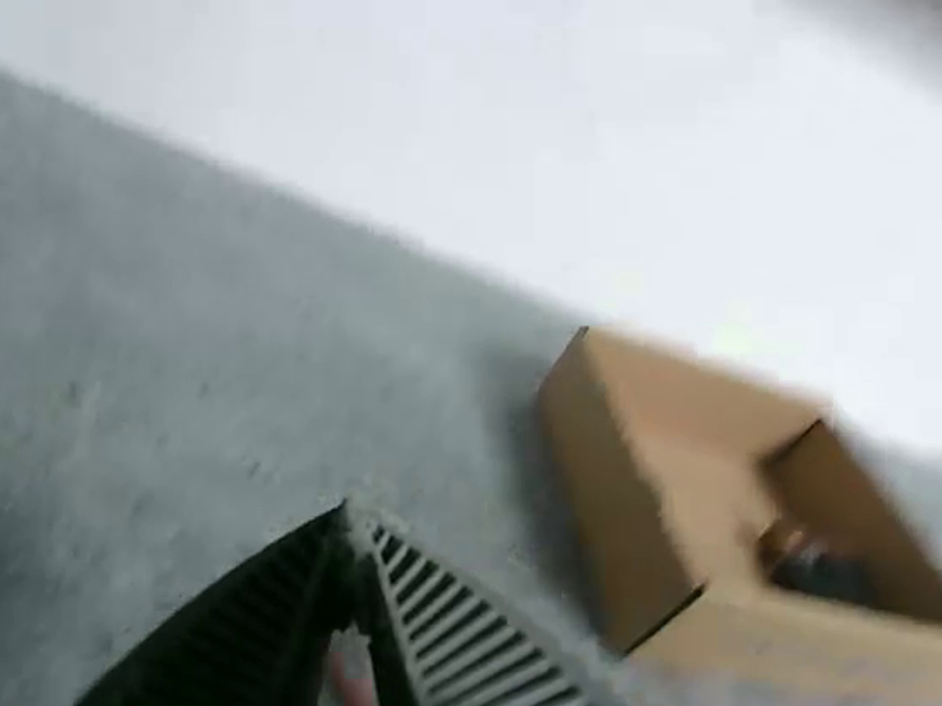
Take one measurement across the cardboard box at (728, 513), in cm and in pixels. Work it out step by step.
Physical span ≈ 16.2 cm
Opposite edges: (567, 486), (919, 546)
Span in the image = √((919 − 567)² + (546 − 486)²) = 357 px
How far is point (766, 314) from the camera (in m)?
0.48
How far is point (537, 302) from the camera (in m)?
0.46
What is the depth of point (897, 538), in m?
0.35
